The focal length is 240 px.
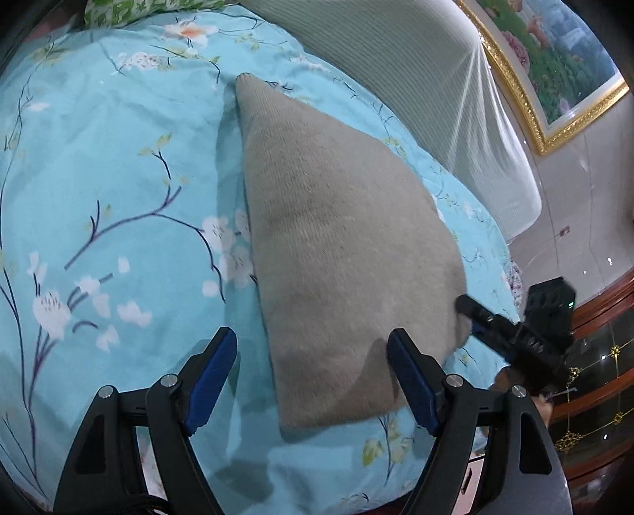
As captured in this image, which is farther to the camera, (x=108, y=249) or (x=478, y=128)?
(x=478, y=128)

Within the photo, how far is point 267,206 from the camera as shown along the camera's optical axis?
150 mm

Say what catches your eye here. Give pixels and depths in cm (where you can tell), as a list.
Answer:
- blue floral bedspread [118,189]: 11.9 cm
- white ribbed headboard cushion [416,79]: 42.4 cm
- grey-beige knitted garment [340,245]: 13.9 cm
- dark wooden cabinet [593,396]

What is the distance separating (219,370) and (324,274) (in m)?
0.073

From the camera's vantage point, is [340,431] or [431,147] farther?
[431,147]

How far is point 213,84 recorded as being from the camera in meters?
0.210

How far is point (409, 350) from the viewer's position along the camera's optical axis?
9.8 cm

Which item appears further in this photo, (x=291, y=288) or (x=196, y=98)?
(x=196, y=98)

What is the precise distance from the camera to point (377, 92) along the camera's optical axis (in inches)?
17.87

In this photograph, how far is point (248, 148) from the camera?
0.170m

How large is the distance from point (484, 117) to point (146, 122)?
2.709 ft

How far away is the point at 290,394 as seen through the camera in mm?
121

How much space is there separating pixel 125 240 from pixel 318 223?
0.393 feet

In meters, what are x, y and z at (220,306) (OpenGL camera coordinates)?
(-0.059, -0.027, -0.146)

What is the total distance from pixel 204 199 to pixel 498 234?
1.106m

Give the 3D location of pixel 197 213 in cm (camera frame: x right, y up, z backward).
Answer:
(-8.3, 3.6, -15.8)

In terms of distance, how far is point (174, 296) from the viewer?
0.128m

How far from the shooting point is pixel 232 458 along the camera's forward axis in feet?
0.348
